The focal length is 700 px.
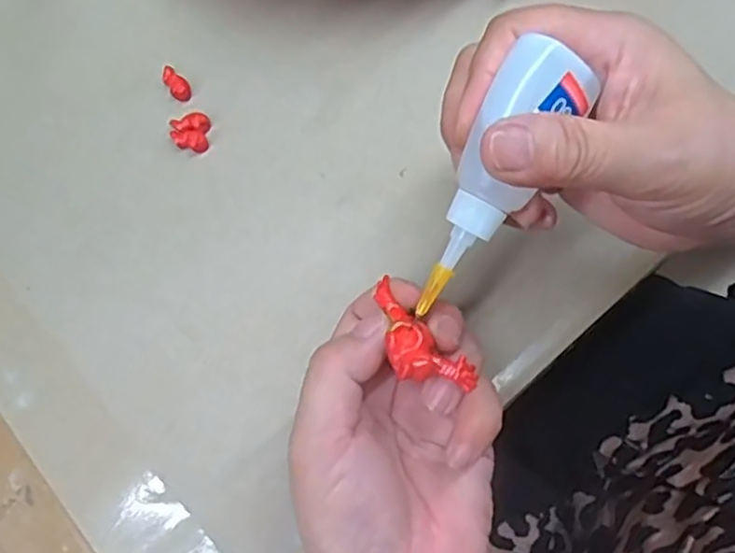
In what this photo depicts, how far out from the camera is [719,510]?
0.214m

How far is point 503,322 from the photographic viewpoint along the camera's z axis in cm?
30.0

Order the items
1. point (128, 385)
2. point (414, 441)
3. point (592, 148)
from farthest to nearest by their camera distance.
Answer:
point (128, 385), point (414, 441), point (592, 148)

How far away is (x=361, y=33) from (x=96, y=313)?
0.596ft

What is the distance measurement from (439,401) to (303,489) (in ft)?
0.179

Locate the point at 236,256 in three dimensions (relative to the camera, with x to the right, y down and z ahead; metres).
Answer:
(-0.058, -0.009, 0.309)

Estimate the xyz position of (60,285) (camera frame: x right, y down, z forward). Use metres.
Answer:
(-0.136, 0.004, 0.312)

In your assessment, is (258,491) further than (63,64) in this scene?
No

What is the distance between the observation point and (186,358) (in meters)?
0.297

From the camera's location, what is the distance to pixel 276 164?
32.4 cm

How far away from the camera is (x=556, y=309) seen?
0.981 ft

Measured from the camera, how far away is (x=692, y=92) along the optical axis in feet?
0.705

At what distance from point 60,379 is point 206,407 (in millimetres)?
66

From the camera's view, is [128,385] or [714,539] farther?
[128,385]

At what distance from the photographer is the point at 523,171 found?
0.202 metres

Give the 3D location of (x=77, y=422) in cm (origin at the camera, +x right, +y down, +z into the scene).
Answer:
(-12.0, 6.1, 29.3)

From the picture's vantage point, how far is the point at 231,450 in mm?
288

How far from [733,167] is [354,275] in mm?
150

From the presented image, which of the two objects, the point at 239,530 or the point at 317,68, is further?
the point at 317,68

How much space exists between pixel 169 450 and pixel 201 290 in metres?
0.068

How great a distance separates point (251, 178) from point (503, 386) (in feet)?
0.475

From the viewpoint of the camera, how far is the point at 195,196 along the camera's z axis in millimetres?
320

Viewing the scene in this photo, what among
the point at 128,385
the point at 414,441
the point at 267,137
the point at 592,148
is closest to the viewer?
the point at 592,148
